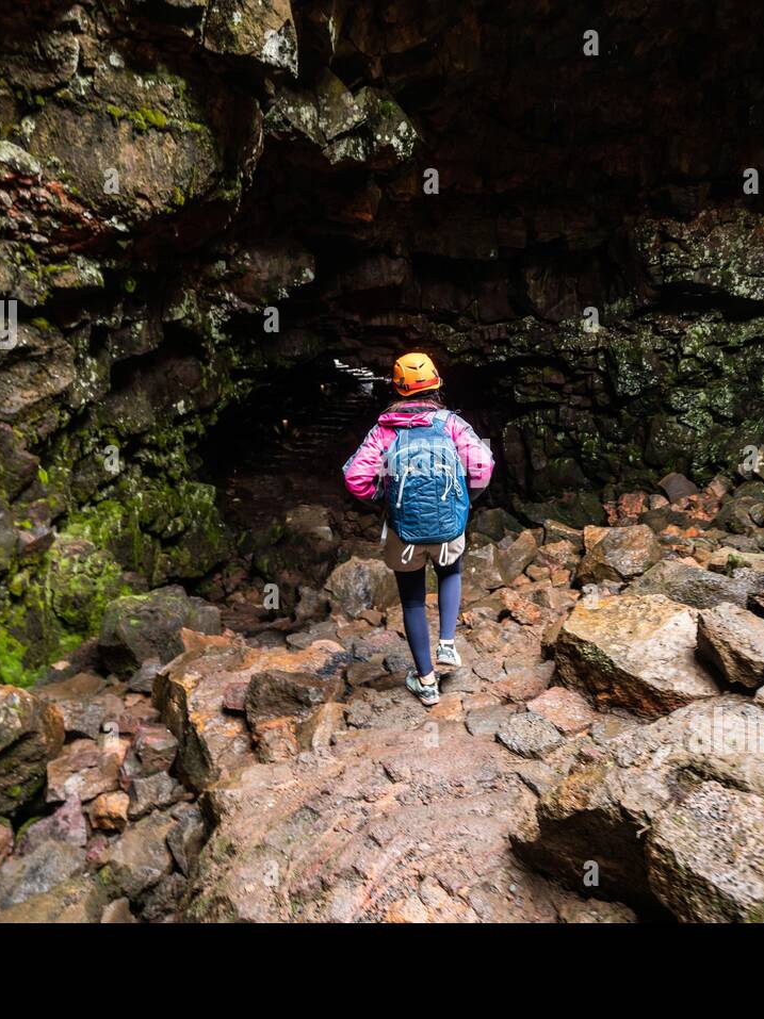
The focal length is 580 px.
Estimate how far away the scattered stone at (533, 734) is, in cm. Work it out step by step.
Edges: (508, 717), (551, 751)
True size ≈ 31.5 cm
Size in the image = √((551 − 508)² + (751 − 717)²) = 55 px
Distance = focal length × true size ÷ size in the image = 580 × 31.5 ÷ 55 = 332.2 cm
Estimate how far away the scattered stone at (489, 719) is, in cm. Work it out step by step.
Edges: (464, 715), (516, 710)
True size ≈ 32.2 cm
Size in the image = √((516 − 464)² + (715 − 710)²) = 52 px
Distance = focal length × true size ÷ size in the image = 580 × 32.2 ÷ 52 = 359.2 cm
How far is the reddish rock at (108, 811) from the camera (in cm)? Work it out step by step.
Edges: (85, 813), (128, 813)
True size ≈ 25.3 cm
Size in the image = 128 − 85 = 43 px
Distance = focal length × true size ÷ size in the image = 580 × 25.3 ÷ 43 = 341.3 cm
